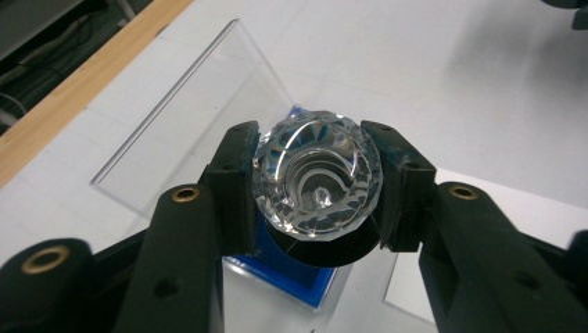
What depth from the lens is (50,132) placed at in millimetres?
335

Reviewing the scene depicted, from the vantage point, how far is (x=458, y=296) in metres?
0.063

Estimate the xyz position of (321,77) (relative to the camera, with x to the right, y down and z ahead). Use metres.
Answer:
(0.027, -0.086, 0.289)

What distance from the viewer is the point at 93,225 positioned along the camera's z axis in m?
0.244

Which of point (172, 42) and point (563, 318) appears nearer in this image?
point (563, 318)

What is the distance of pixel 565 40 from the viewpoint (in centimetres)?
26.6

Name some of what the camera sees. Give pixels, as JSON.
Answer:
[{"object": "faceted clear-topped stamp", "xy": [318, 178]}]

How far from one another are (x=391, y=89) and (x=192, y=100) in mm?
174

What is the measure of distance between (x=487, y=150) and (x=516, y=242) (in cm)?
19.3

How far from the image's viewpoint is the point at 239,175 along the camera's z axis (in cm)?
8.1

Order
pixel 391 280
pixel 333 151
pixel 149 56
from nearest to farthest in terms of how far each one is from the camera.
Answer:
pixel 333 151, pixel 391 280, pixel 149 56

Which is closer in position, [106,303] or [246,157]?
[106,303]

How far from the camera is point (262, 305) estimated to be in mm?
194

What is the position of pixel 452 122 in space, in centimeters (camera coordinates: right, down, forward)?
(12.9, -3.5, 24.1)

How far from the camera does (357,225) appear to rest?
0.298ft

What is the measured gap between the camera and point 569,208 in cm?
19.5

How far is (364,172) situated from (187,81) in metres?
0.132

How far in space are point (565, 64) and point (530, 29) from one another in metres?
0.049
